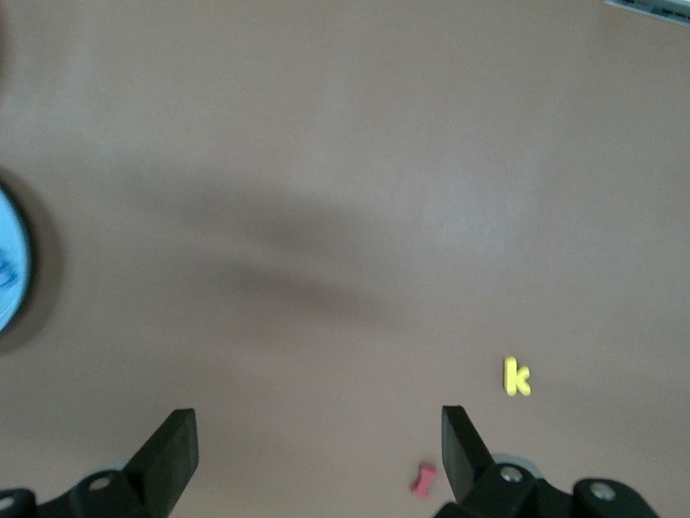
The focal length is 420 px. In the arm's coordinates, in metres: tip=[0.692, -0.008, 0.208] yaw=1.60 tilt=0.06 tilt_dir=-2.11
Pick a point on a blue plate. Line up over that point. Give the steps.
Blue plate: pixel (15, 253)
Going straight down, the gripper lands at: (346, 307)
Error right in the image ≈ -0.299 m
Error up in the image ≈ 0.054 m
Image right, in the arm's axes = (cos(yaw), sin(yaw)) = (cos(1.60), sin(1.60)) = (-0.029, 1.000)
Image up, in the arm's axes = (-sin(yaw), cos(yaw)) = (-1.000, -0.029)
Move = error right * image right + error up * image up = -0.299 * (-0.029, 1.000) + 0.054 * (-1.000, -0.029) = (-0.045, -0.301) m
New position = tip + move = (0.692, -0.008) + (-0.045, -0.301) = (0.647, -0.309) m
Distance to move = sqrt((-0.045)^2 + (-0.301)^2) = 0.304 m
Lined up before the move (within 0.02 m)? 0.304 >= 0.02, so no
